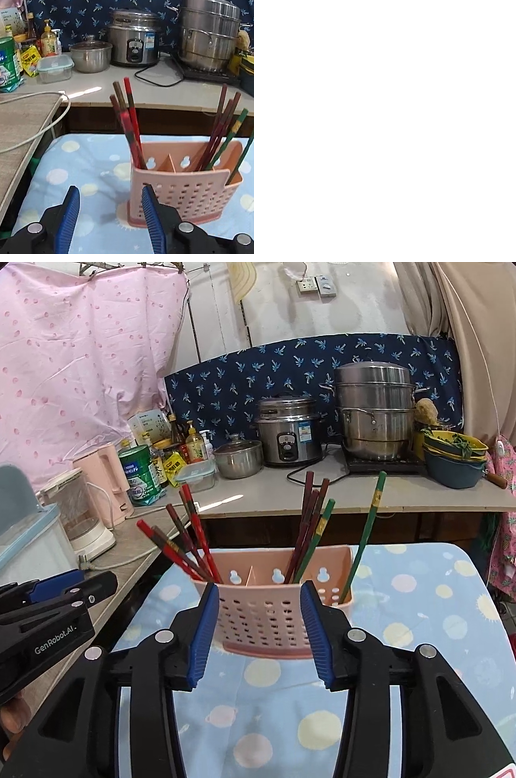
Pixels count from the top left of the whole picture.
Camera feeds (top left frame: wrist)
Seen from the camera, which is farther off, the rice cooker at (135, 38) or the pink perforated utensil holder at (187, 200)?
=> The rice cooker
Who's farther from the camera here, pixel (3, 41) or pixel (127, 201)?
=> Pixel (3, 41)
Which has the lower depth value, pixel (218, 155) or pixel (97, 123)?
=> Pixel (218, 155)
